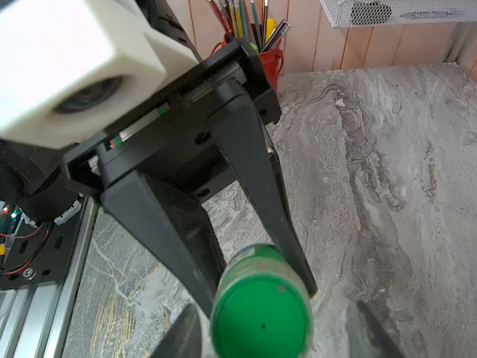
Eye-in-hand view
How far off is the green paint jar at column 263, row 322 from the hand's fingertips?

about 0.5 cm

